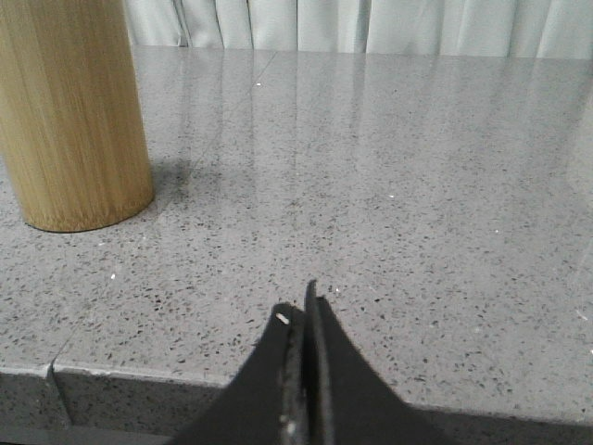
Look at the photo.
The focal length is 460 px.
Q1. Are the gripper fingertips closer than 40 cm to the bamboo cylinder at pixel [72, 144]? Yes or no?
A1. Yes

